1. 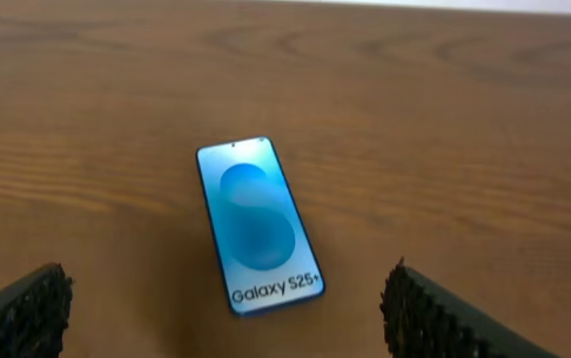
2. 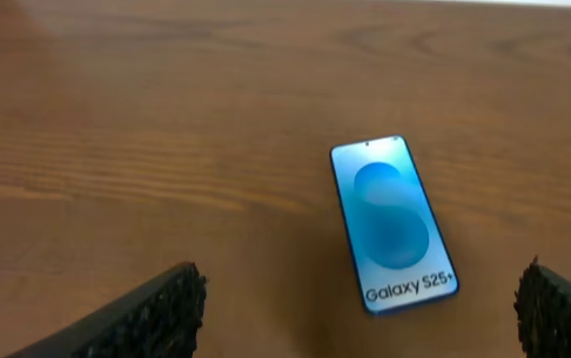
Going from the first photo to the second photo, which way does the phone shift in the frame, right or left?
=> Right.
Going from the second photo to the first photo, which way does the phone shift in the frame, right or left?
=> Left.
